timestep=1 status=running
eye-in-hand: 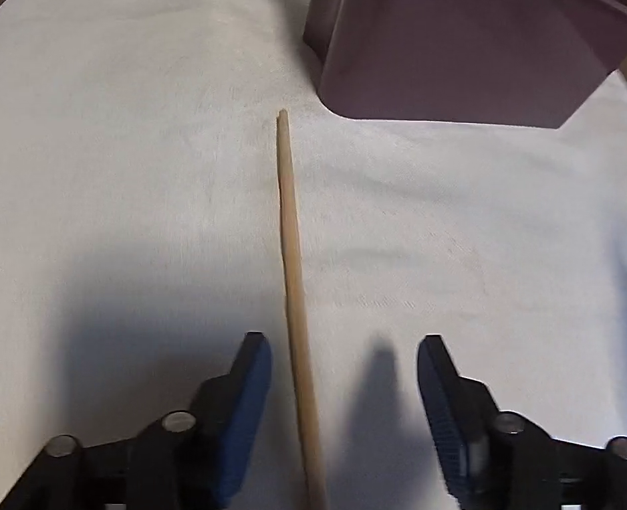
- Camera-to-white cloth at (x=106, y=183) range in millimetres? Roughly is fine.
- Maybe 158 mm.
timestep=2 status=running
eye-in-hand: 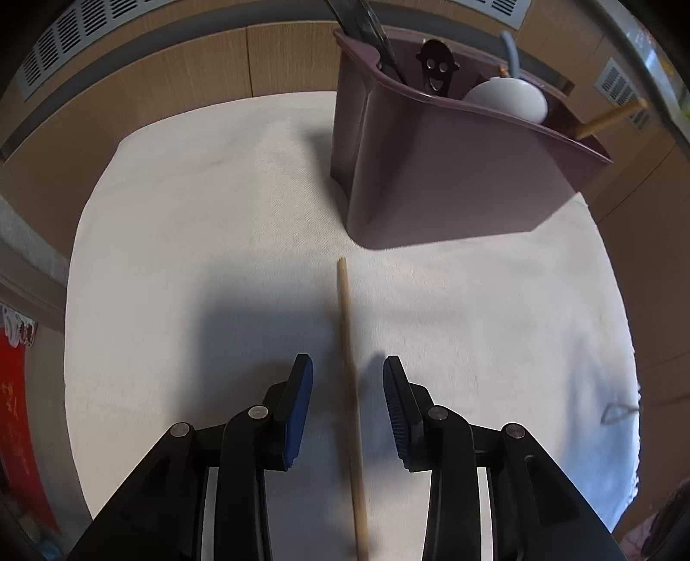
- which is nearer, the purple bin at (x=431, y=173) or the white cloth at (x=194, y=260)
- Closer: the purple bin
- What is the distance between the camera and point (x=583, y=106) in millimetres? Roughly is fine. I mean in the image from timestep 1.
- Around 252 mm.
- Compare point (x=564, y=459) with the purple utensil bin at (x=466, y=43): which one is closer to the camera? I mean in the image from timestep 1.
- That's point (x=564, y=459).
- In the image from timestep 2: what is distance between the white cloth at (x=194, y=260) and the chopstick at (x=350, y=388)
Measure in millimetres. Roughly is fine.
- Estimated: 117 mm.
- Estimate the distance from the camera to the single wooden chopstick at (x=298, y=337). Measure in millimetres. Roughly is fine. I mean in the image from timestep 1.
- I'd say 146 mm.
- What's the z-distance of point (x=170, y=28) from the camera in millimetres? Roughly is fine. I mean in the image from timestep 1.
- Roughly 206 mm from the viewpoint.
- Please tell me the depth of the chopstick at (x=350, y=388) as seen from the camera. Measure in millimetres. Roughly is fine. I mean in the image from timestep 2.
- The camera is 126 mm from the chopstick at (x=350, y=388).
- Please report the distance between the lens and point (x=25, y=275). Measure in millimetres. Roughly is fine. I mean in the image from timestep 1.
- Depth: 135 mm.
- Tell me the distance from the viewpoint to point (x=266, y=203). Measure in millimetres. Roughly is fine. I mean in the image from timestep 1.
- About 168 mm from the camera.
